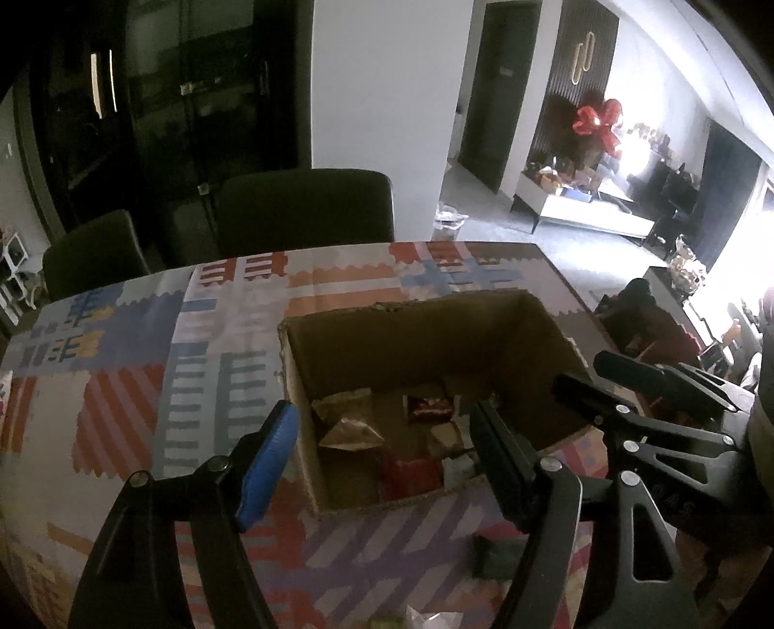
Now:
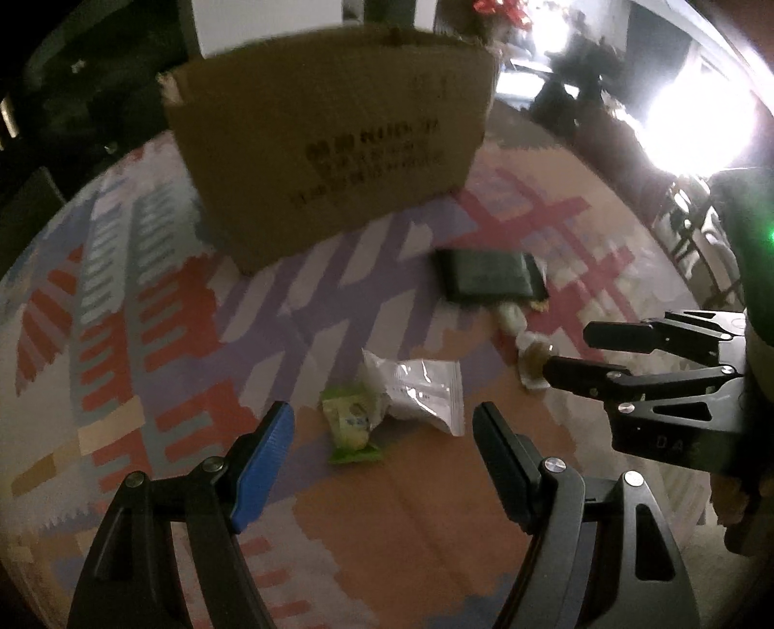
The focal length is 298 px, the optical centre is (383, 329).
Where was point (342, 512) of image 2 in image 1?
out of view
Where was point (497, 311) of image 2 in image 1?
[502, 584]
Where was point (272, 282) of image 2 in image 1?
[353, 534]
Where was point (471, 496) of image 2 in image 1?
out of view
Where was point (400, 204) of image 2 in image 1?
[467, 489]
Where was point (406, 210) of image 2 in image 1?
[470, 490]
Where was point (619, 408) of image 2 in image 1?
on the gripper
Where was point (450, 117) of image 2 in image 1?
hidden
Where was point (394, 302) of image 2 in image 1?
[436, 571]
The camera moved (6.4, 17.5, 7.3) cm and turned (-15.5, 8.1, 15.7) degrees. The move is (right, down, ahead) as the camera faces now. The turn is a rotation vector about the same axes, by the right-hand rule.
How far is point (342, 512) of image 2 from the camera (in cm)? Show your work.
Match in image 1: out of view, so can't triangulate
Depth ≈ 15.3 cm
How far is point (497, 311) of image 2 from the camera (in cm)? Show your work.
Match in image 1: (502, 584)
Lens distortion: too large to triangulate
Depth ≈ 21.1 cm
